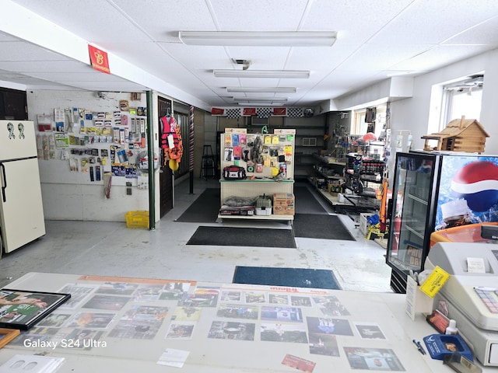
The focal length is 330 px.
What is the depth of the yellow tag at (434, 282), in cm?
173.1
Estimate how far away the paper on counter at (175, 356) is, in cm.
148.9
